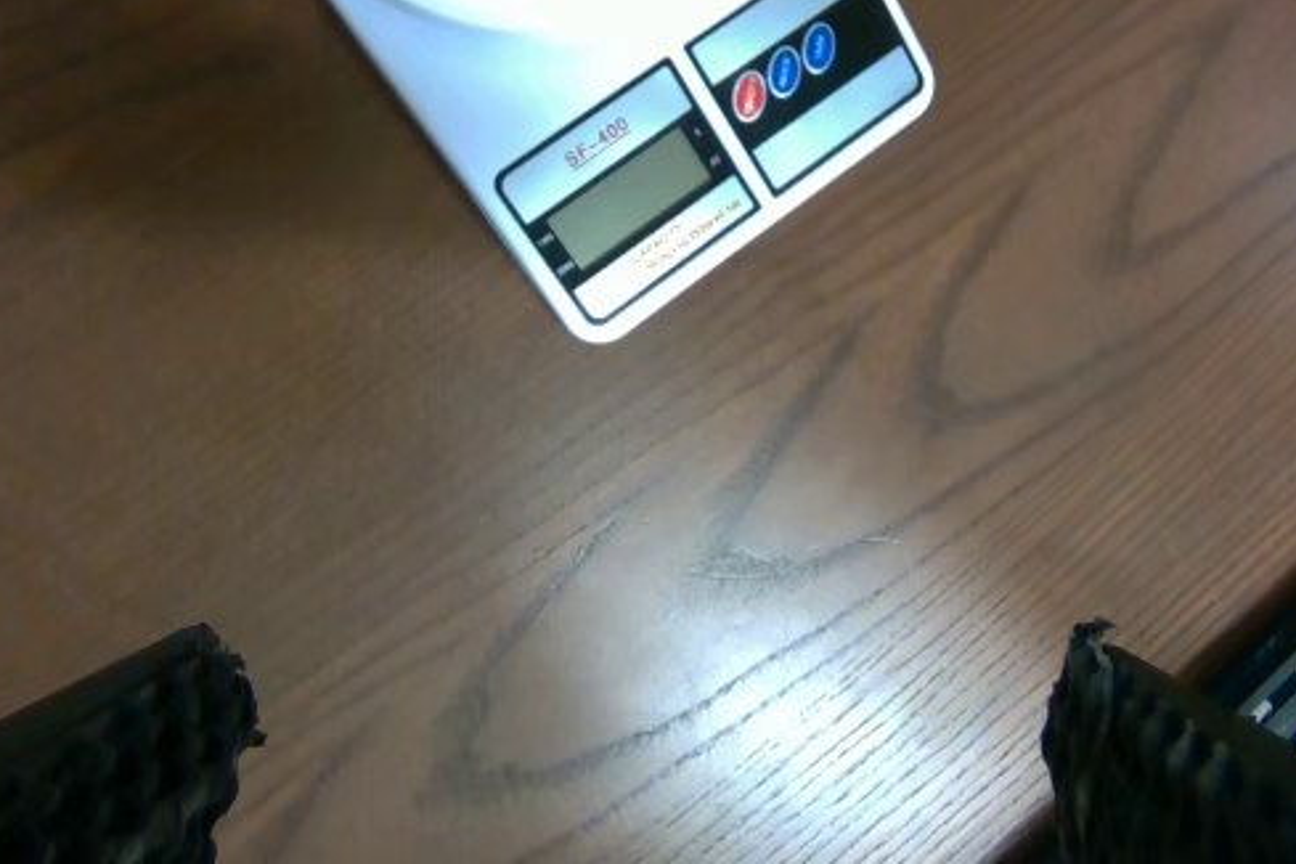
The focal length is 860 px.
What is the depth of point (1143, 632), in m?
0.335
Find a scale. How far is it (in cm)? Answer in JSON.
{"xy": [653, 70], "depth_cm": 26.4}
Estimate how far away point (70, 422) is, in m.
0.254
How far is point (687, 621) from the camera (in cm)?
29.7
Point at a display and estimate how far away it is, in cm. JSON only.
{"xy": [616, 205], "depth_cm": 26.7}
